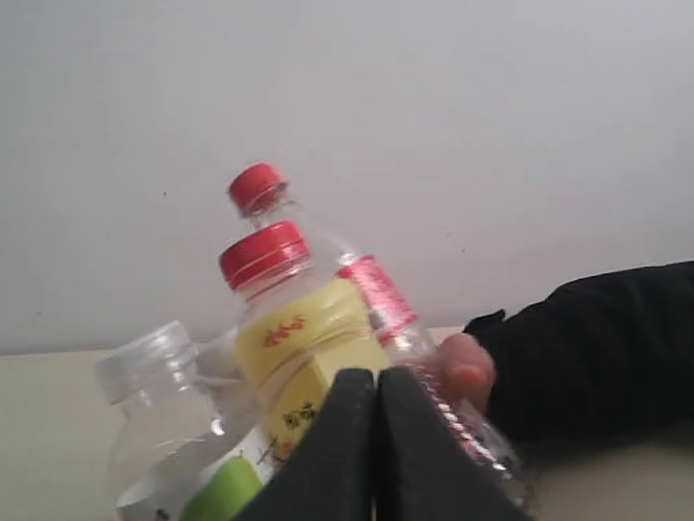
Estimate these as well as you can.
Of the spot at pixel [668, 287] and the spot at pixel [83, 61], the one sitting further away is the spot at pixel [83, 61].
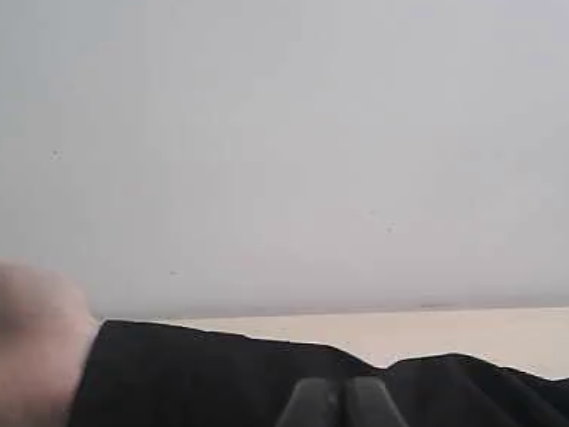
Of the spot at pixel [133, 311] and the spot at pixel [235, 409], the one sitting further away is the spot at pixel [133, 311].
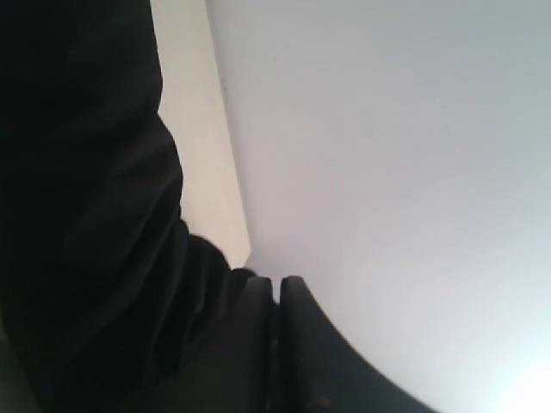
Of the spot at pixel [394, 287] and the spot at pixel [435, 202], the one sitting further away is the spot at pixel [394, 287].
